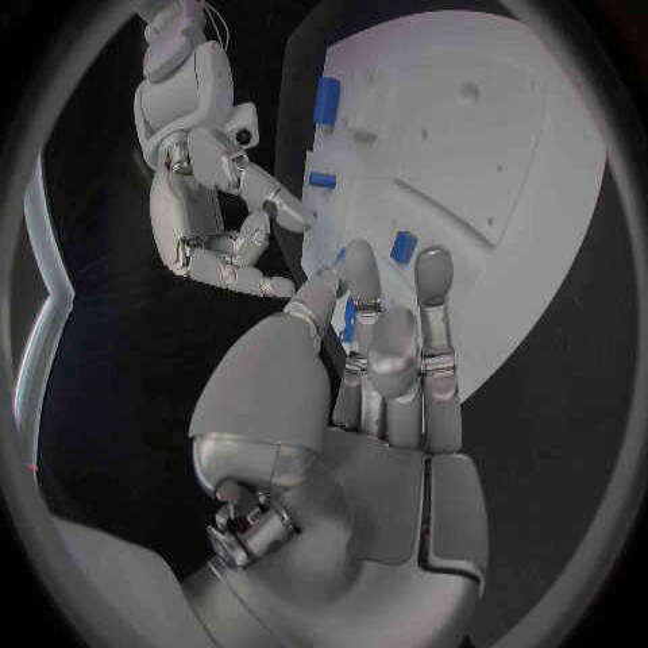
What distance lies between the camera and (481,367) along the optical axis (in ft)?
0.391

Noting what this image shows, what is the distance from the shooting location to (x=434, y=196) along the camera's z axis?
0.124 meters

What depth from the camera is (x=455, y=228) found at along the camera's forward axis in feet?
0.395

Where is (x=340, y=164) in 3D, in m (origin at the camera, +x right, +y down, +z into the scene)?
(0.021, -0.187, 0.231)

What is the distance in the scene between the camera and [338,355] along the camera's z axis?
387 mm

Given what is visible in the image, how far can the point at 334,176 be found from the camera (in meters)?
0.230

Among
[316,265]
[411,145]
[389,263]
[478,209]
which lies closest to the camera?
[478,209]

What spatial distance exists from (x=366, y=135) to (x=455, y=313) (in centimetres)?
19.2

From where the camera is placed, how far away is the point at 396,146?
0.145m

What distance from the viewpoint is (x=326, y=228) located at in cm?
29.0

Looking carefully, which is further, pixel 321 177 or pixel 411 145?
pixel 321 177

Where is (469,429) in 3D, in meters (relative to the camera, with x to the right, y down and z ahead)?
(0.139, 0.084, 0.135)

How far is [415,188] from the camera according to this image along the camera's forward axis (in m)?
0.138

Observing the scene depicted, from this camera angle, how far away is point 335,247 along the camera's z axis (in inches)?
11.12

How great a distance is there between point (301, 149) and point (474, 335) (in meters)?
0.432

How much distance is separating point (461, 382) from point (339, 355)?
0.261 metres

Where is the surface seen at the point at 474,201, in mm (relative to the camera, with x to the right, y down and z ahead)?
(107, -70, 95)

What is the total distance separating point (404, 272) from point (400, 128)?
119 millimetres

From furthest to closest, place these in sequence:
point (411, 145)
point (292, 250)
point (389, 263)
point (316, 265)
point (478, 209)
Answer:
1. point (292, 250)
2. point (316, 265)
3. point (389, 263)
4. point (411, 145)
5. point (478, 209)

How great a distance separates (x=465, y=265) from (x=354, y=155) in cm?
18.1

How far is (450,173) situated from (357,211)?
0.135m

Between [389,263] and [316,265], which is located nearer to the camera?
[389,263]
